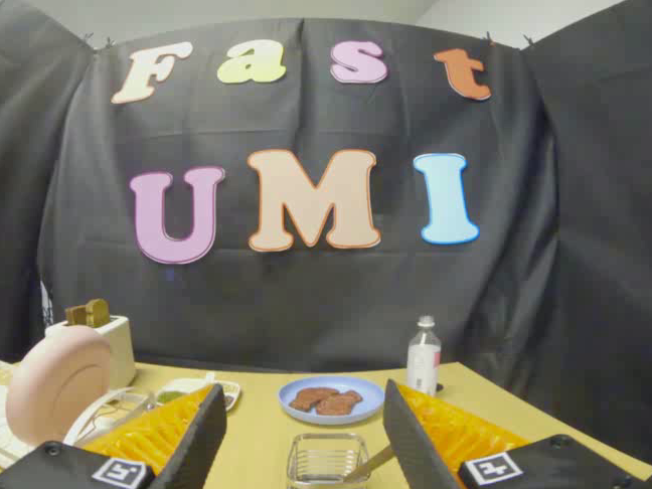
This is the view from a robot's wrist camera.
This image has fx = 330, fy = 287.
- Find the real distance, not the image one, between point (200, 340) and point (440, 247). Give it in meters.
- 0.733 m
- distance from camera to point (296, 158)? Give it in meters.
- 0.913 m
- Guess how far point (420, 187) is from the lens. Give it in meters.
- 0.907 m
- In the actual world, point (420, 187) is how far from point (231, 246)? Give it in meters.
- 0.561 m
